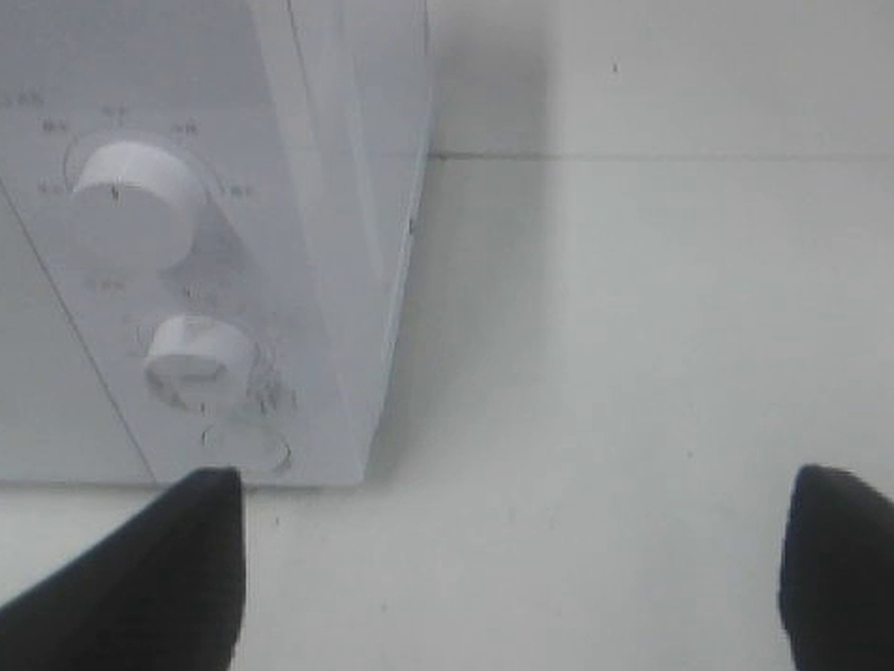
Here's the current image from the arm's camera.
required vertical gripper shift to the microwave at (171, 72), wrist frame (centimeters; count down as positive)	-4
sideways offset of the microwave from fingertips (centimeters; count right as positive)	-9
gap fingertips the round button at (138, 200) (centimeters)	20
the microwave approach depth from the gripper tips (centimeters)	17
